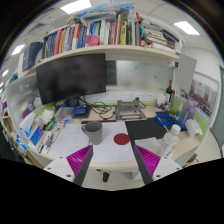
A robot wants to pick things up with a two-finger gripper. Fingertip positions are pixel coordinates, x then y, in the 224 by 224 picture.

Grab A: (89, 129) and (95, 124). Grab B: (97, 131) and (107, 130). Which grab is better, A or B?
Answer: B

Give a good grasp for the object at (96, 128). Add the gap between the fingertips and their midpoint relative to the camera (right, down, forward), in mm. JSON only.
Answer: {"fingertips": [[84, 134], [103, 135]], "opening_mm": 90, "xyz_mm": [-88, 106, 382]}

